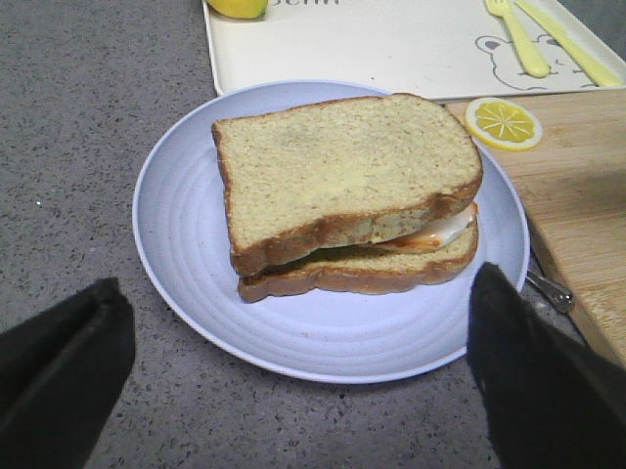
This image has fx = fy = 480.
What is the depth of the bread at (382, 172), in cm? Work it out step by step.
Physical size ≈ 13.5 cm
Opposite edges: (225, 199), (478, 156)
Size in pixels = √((478 - 225)² + (199 - 156)²) = 257 px
Depth = focal length · physical size / size in pixels = 480 · 13.5 / 257 = 25.2 cm
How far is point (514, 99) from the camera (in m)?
0.383
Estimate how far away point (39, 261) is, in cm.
26.8
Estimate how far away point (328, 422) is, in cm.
22.5
